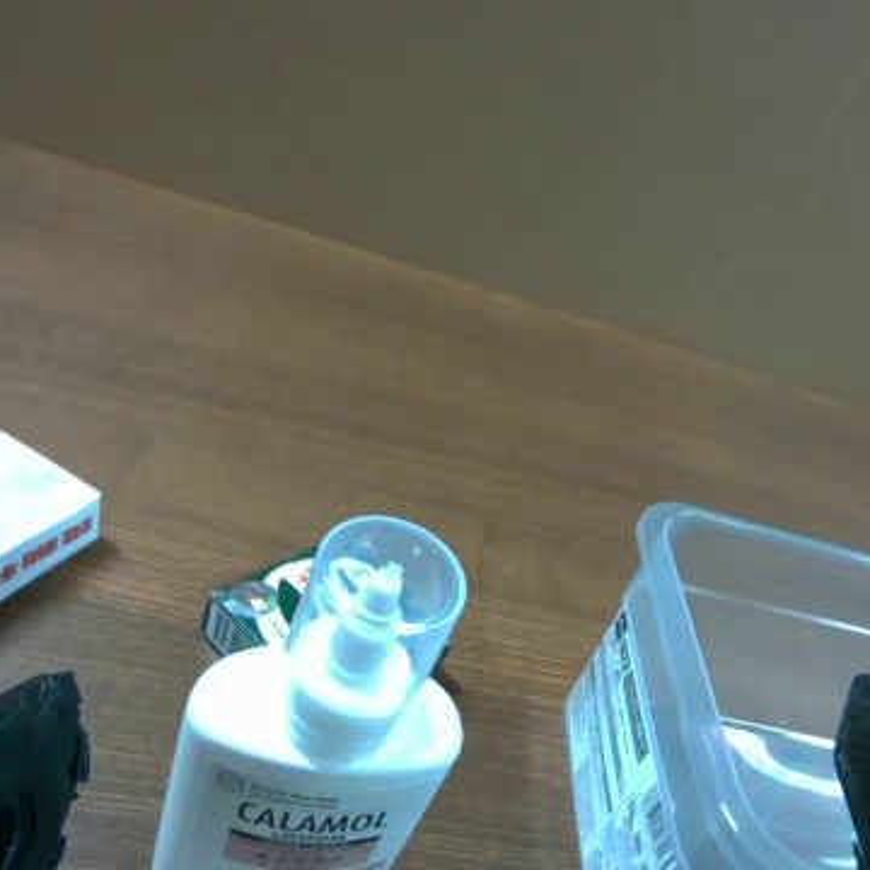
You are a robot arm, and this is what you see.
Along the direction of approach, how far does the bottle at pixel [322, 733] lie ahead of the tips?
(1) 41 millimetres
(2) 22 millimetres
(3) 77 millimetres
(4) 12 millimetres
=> 1
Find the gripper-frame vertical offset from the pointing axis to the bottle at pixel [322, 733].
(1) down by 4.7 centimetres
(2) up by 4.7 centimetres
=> 1
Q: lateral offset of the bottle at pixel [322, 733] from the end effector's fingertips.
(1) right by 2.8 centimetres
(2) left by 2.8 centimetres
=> 2
